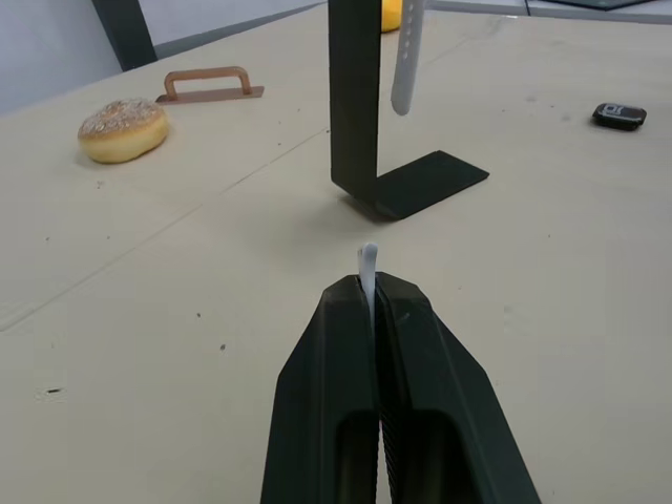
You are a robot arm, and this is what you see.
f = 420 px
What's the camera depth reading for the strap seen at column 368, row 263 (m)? 0.091m
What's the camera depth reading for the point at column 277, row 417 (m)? 0.062m
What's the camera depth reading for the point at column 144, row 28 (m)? 0.782m
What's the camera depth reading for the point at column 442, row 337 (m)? 0.070m
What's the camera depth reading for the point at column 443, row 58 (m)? 0.563m
